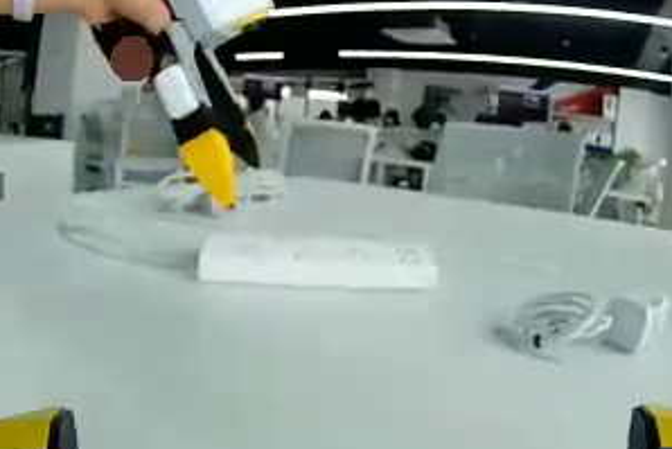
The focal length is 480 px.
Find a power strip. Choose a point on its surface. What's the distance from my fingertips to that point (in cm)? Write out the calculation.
Where the fingertips would meet: at (394, 401), depth ≈ 12.8 cm
Power strip: at (233, 258), depth ≈ 38.5 cm
Ahead = object depth − fingertip depth = 38.5 − 12.8 = 25.7 cm
Right of the fingertips ≈ -11.2 cm
Down from the fingertips ≈ -1.4 cm
Total distance = √(ahead² + right² + down²) = √(25.7² + (-11.2)² + (-1.4)²) = 28.1 cm
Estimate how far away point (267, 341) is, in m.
0.277
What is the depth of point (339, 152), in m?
2.100
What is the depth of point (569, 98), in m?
4.189
